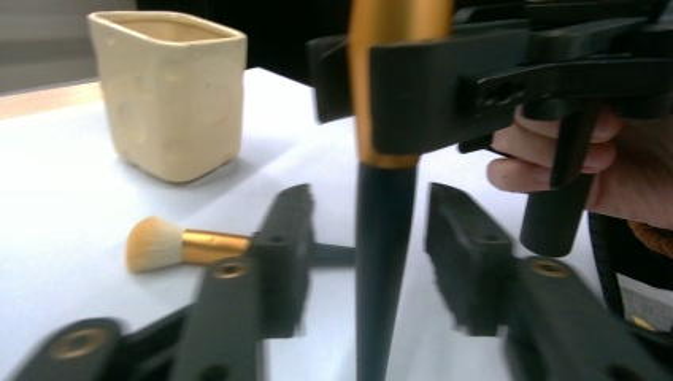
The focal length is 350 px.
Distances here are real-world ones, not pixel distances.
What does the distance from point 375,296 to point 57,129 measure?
0.342 m

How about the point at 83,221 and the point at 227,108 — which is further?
the point at 227,108

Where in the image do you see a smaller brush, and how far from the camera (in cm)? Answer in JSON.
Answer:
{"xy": [183, 243], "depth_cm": 20.0}

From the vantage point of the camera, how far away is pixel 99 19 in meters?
0.222

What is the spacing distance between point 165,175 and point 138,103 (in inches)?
2.17

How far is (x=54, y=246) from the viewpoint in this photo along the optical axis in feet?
0.660

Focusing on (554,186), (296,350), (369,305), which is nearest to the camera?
(369,305)

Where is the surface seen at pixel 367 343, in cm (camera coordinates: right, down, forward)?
(0.9, 4.3, 9.7)

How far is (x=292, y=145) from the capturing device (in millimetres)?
363

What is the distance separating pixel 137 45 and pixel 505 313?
24.2 cm

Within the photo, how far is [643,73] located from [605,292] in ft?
0.833

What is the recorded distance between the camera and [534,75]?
8.3 cm

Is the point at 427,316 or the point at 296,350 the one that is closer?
the point at 296,350

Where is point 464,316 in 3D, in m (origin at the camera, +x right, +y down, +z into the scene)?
(0.028, 0.028, 0.076)

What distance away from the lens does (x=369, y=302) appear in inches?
3.51

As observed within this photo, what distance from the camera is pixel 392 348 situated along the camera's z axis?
192 mm

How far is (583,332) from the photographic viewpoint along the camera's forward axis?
5.2 cm

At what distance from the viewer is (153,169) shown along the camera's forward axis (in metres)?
0.261

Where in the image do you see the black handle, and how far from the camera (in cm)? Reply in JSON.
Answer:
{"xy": [384, 238], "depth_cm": 7.9}
